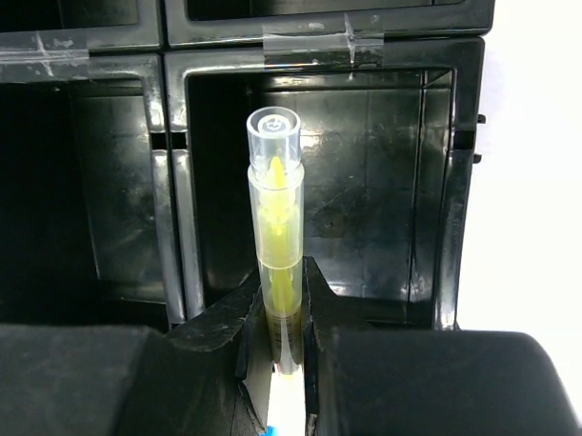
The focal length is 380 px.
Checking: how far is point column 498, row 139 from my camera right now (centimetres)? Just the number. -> 20.0
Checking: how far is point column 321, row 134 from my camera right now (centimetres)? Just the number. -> 21.6
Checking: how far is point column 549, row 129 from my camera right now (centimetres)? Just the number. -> 19.4
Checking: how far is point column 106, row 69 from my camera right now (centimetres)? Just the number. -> 15.4
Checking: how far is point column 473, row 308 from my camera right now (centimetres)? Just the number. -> 22.6
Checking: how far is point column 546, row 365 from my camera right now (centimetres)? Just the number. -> 3.1
